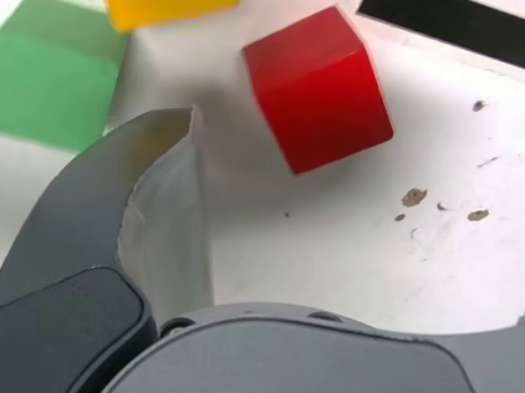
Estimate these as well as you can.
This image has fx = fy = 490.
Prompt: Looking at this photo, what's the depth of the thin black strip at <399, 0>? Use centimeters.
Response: 18.5

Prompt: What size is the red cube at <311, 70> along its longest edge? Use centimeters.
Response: 5.4

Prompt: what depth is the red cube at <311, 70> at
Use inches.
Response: 6.2

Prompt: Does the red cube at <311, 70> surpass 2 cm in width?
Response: yes

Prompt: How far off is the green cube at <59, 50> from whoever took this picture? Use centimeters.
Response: 15.4

